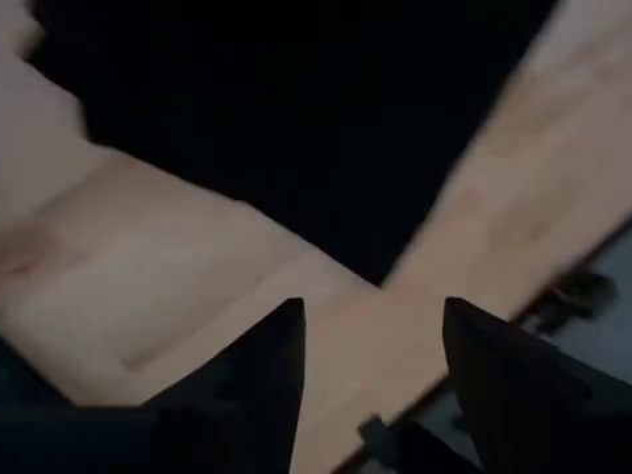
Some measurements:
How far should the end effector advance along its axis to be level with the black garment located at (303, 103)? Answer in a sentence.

Projected onto the approach axis, the distance from the fingertips to the black garment located at (303, 103) comes to 25.6 centimeters.

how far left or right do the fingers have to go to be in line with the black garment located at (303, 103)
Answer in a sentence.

Relative to the jaws, the side-to-side position of the black garment located at (303, 103) is 4.2 centimeters to the left.

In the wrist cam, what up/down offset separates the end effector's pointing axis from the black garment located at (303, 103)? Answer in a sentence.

On the wrist cam picture, the black garment located at (303, 103) is away from where the fingers aim, vertically, by 4.2 centimeters up.

